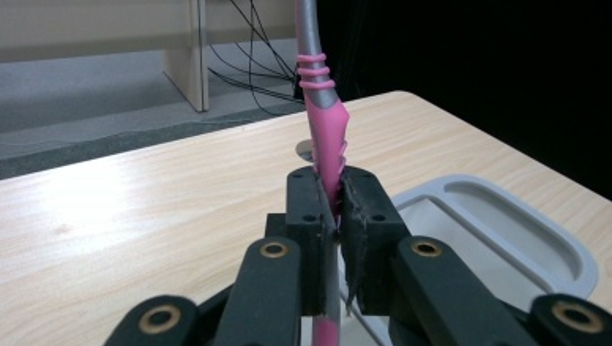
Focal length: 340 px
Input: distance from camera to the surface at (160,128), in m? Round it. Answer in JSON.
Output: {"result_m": 1.53}
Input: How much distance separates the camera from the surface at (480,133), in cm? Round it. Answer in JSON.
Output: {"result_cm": 49}
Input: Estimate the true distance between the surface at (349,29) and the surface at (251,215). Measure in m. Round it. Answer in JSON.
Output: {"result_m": 1.15}
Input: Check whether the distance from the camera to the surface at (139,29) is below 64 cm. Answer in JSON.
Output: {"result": false}
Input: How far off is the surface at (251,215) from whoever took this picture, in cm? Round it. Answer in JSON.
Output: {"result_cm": 30}
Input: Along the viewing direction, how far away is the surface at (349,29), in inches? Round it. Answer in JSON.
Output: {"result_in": 50}
